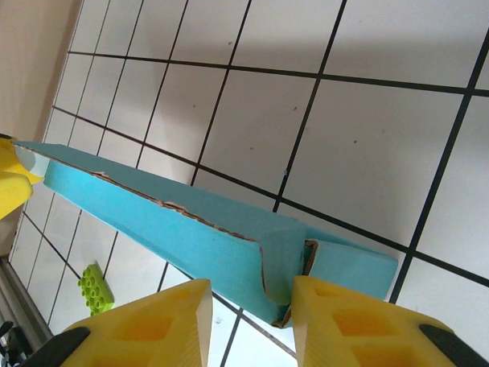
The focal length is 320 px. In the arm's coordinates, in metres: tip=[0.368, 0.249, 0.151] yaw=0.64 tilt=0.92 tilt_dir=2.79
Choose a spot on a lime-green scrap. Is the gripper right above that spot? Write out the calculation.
Lime-green scrap: pixel (97, 294)
Where the gripper would land: (257, 293)
Offset right in the picture ≈ -0.317 m
Offset up in the picture ≈ -0.024 m
Picture right, in the arm's axes = (cos(yaw), sin(yaw)) = (cos(0.64), sin(0.64)) = (0.802, 0.597)
Picture up, in the arm's axes = (-sin(yaw), cos(yaw)) = (-0.597, 0.802)
Move = offset right · picture right + offset up · picture up = -0.317 · (0.802, 0.597) + (-0.024) · (-0.597, 0.802) = (-0.240, -0.208) m
New position = tip + move = (0.368, 0.249) + (-0.240, -0.208) = (0.128, 0.041) m
Distance to move = √((-0.240)² + (-0.208)²) = 0.318 m
Lined up (within 0.02 m)? 0.318 ≥ 0.02, so no
